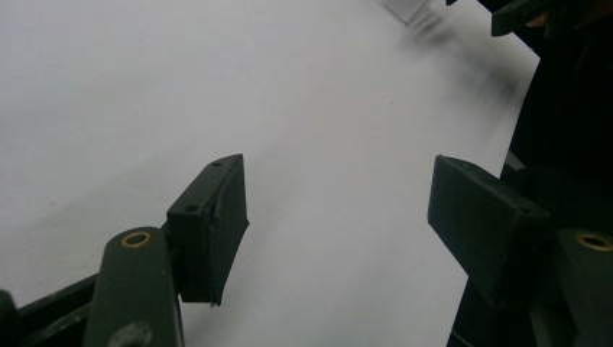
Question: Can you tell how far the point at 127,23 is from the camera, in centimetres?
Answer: About 18.6 centimetres

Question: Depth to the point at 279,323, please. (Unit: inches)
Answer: About 5.6 inches

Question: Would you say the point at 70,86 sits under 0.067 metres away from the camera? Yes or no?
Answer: No

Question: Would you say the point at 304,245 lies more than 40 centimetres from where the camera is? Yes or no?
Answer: No

